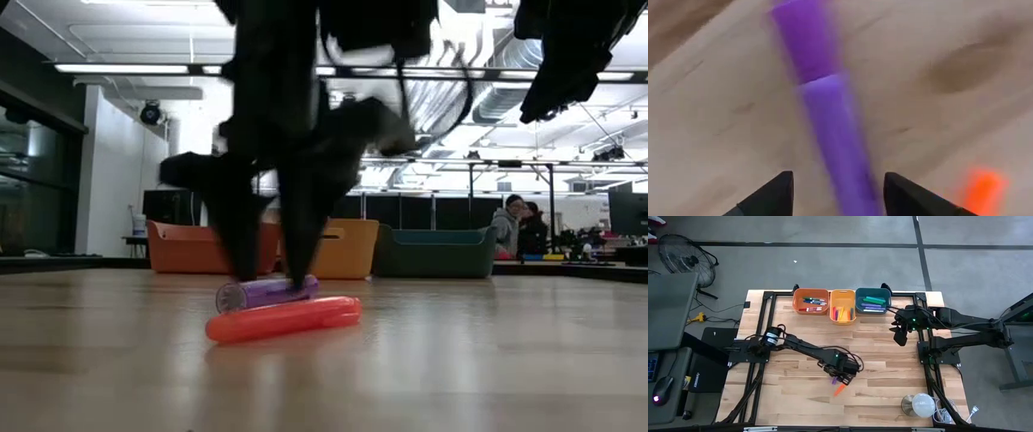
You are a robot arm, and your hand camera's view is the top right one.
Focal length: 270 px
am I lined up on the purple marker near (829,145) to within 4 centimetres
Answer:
Yes.
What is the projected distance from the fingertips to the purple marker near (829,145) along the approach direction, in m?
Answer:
In the pointing direction, the distance still to close between the jaws and the purple marker near (829,145) is 0.005 metres.
